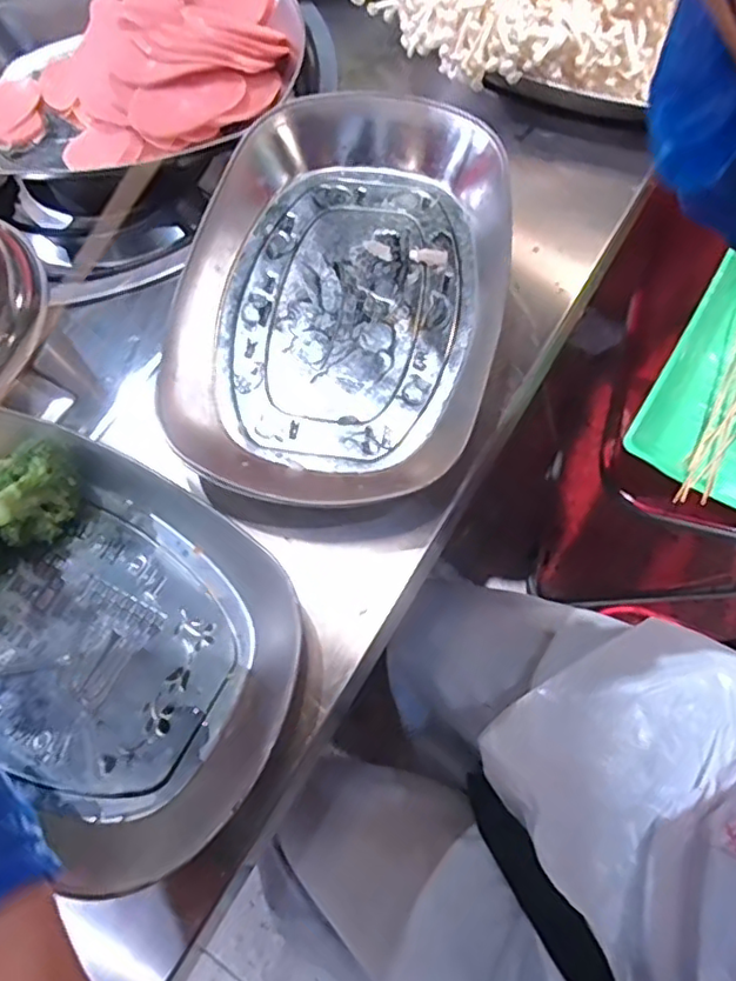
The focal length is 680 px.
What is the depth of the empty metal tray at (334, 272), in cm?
35.4
